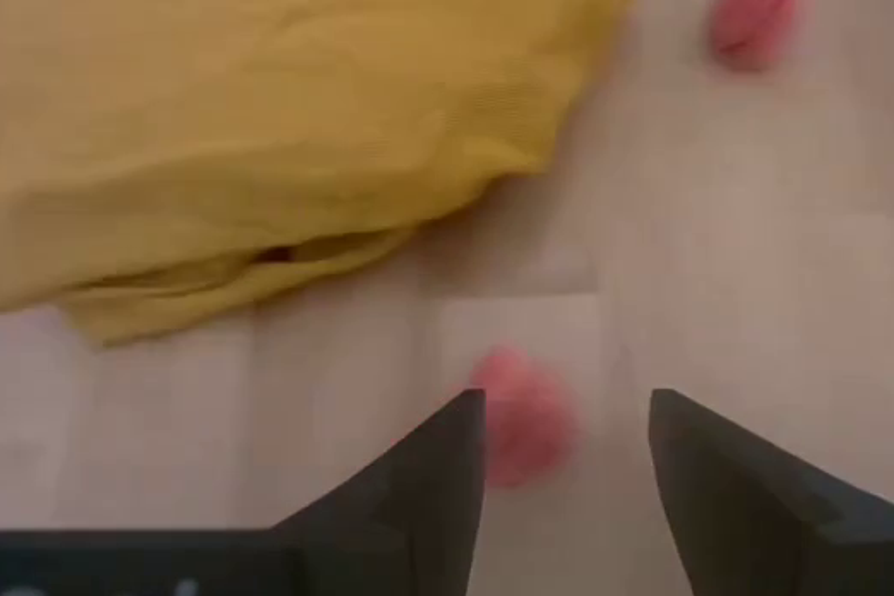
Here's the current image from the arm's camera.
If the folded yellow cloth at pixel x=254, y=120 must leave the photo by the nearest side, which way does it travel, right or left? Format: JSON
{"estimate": "left"}
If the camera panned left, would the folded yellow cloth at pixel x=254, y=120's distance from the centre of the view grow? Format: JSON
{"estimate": "no"}
